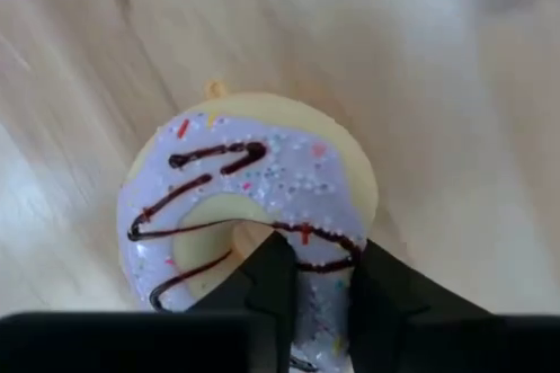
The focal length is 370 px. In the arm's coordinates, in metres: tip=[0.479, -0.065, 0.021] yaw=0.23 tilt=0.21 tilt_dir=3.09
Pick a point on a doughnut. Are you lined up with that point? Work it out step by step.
Doughnut: pixel (247, 197)
Going straight down, the gripper lands at: (316, 239)
Error right in the picture ~ -0.014 m
Error up in the picture ~ 0.019 m
Picture right, in the arm's axes = (cos(yaw), sin(yaw)) = (cos(0.23), sin(0.23)) = (0.974, 0.228)
Picture up, in the arm's axes = (-sin(yaw), cos(yaw)) = (-0.228, 0.974)
Move = error right * picture right + error up * picture up = -0.014 * (0.974, 0.228) + 0.019 * (-0.228, 0.974) = (-0.018, 0.015) m
New position = tip + move = (0.479, -0.065) + (-0.018, 0.015) = (0.461, -0.050) m
Length of the move = sqrt((-0.018)**2 + 0.015**2) = 0.023 m
Lined up (within 0.02 m)? 0.023 >= 0.02, so no
